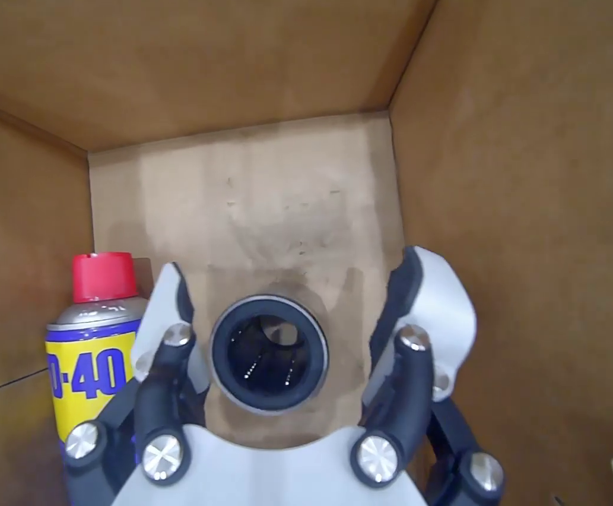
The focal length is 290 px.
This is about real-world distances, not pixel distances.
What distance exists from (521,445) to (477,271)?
60 millimetres

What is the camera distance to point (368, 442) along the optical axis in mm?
60

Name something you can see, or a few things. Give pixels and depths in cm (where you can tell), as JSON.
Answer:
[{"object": "box floor", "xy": [280, 197], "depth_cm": 18.8}, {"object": "red cap", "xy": [100, 277], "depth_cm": 14.2}, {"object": "black ring-shaped cylinder", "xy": [268, 362]}]

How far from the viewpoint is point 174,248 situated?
0.613ft

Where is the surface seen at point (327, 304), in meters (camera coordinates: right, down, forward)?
(0.012, 0.034, 0.185)

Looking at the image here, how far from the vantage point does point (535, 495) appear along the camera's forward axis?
3.28 inches

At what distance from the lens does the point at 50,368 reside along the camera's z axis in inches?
5.05

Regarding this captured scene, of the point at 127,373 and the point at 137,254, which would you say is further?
the point at 137,254

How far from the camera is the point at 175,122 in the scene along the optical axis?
173mm

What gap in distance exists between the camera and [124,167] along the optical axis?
19.0cm

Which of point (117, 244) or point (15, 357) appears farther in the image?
point (117, 244)

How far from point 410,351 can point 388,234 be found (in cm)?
12.0

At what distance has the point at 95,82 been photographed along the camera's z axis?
0.129 metres

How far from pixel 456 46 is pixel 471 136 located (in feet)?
0.109

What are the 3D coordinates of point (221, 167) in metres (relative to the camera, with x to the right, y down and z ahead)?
(-0.059, -0.057, 0.189)

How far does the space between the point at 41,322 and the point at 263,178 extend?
156 mm

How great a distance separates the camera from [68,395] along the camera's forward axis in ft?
0.402

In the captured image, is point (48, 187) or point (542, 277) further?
point (48, 187)
